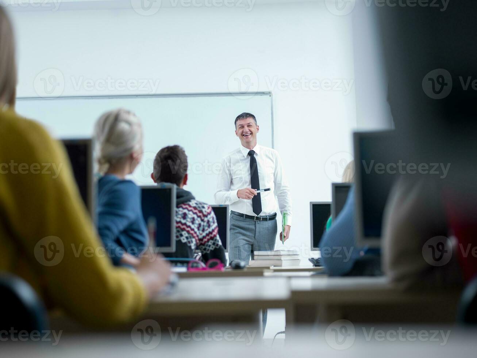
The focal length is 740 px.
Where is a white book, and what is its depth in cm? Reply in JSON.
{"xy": [273, 262], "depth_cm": 395.6}
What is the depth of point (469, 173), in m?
2.346
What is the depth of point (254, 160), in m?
5.266
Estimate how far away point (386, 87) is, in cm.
238.6
